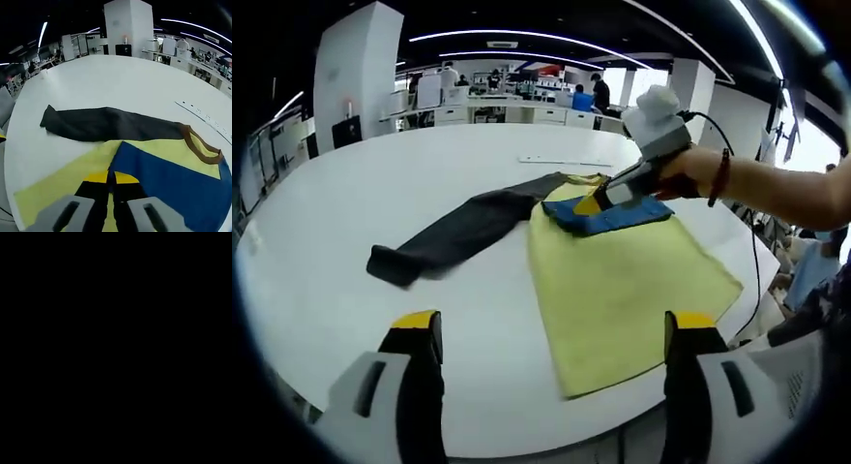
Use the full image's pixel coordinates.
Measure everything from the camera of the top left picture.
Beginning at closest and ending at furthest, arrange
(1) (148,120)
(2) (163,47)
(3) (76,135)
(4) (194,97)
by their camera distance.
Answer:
(3) (76,135) < (1) (148,120) < (4) (194,97) < (2) (163,47)

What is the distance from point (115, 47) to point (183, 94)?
2455 mm

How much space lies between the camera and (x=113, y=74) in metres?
0.518

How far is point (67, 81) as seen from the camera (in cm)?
49.4

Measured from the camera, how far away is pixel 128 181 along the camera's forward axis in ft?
0.262

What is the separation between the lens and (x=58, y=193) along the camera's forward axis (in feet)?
0.374

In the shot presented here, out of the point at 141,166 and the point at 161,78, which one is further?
the point at 161,78

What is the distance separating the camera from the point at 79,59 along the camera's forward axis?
118.2 centimetres

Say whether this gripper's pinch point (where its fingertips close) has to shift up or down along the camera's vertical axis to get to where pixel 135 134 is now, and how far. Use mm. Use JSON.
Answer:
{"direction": "up", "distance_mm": 29}

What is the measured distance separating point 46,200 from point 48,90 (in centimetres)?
51.0

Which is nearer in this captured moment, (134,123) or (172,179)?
(172,179)

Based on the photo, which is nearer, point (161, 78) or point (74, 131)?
point (74, 131)

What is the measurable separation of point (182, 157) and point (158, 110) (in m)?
0.150

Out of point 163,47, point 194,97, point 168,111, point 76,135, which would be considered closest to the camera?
point 76,135

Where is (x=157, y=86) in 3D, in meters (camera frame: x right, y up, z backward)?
(0.175, 0.127, -0.394)

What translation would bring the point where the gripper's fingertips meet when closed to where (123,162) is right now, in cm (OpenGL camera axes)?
(0.9, -0.8, -2.8)

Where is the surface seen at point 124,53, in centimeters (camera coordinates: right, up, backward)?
(22.5, 151.9, -213.1)

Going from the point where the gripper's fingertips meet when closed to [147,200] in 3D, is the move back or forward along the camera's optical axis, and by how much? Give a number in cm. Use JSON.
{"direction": "back", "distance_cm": 7.6}

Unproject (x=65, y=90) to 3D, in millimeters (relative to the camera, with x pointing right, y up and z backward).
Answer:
(-225, 121, -410)

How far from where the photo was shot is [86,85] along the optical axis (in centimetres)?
42.2

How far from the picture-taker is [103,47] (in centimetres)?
277.8

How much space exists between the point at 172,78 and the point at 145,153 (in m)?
0.509

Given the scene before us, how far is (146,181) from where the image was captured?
0.418 feet

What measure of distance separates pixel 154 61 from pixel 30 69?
502.8cm

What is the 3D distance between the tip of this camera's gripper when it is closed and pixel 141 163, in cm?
5.0

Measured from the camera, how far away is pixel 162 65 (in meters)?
0.715

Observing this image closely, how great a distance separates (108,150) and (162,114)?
17.7cm
